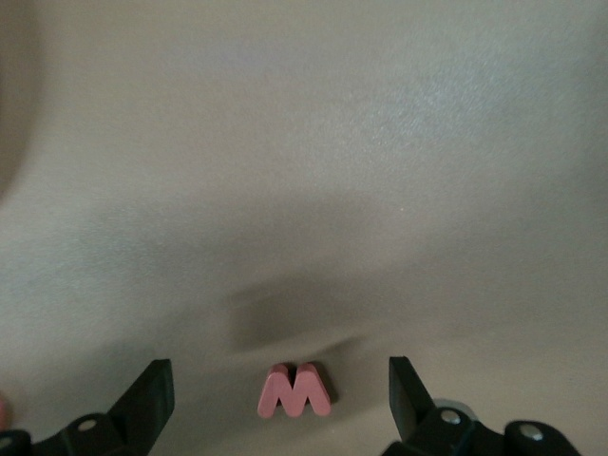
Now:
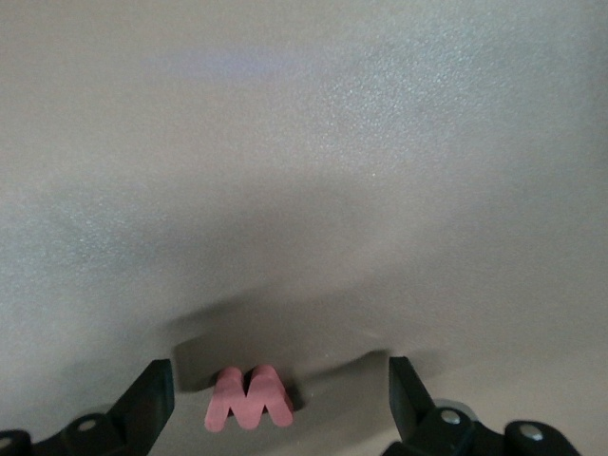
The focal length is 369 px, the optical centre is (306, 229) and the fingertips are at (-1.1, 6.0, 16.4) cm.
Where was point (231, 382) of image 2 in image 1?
[279, 376]
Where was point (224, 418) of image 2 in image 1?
[274, 407]
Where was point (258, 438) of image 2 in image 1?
[300, 425]
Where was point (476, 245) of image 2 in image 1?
[474, 250]
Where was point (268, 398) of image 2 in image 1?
[310, 391]
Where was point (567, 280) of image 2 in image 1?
[555, 281]
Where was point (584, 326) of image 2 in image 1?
[573, 324]
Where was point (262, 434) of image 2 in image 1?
[306, 421]
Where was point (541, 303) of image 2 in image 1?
[531, 298]
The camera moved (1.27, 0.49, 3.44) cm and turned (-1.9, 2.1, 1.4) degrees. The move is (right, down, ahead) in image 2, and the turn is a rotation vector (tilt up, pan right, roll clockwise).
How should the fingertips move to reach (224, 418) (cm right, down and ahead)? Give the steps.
In image 1: (274, 407)
Lens distortion: small
With the camera's turn undone = (274, 407) rotated by (1.9, -2.1, -1.4) degrees = (265, 394)
Shift in x = 265 − 224 = 41 px
Pixels from centre = 265 − 306 = -41 px
Depth = (focal length × move right − pixels from centre × move ahead) / shift = (369 × 1.27 − (-41) × 3.44) / 41 = (468.63 − (-141.04)) / 41 = 609.67 / 41 = 14.9 cm
Right of the camera = (x − centre x) × depth / focal length = (224 − 306) × 14.9 / 369 = -3.3 cm
Down from the camera = (y − centre y) × depth / focal length = (418 − 229) × 14.9 / 369 = 7.6 cm
From the fingertips = (right, down, depth) − fingertips = (-3.3, 7.6, 14.9) − (-1.1, 6.0, 16.4) = (-2.2, 1.6, -1.5) cm
Between the fingers? maybe
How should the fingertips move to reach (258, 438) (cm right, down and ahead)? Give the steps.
In image 1: (300, 425)
Lens distortion: small
With the camera's turn undone = (300, 425) rotated by (1.9, -2.1, -1.4) degrees = (291, 410)
Shift in x = 291 − 258 = 33 px
Pixels from centre = 291 − 306 = -15 px
Depth = (focal length × move right − pixels from centre × move ahead) / shift = (369 × 1.27 − (-15) × 3.44) / 33 = (468.63 − (-51.6)) / 33 = 520.23 / 33 = 15.8 cm
Right of the camera = (x − centre x) × depth / focal length = (258 − 306) × 15.8 / 369 = -2.1 cm
Down from the camera = (y − centre y) × depth / focal length = (438 − 229) × 15.8 / 369 = 8.9 cm
From the fingertips = (right, down, depth) − fingertips = (-2.1, 8.9, 15.8) − (-1.1, 6.0, 16.4) = (-1.0, 2.9, -0.6) cm
Between the fingers? no
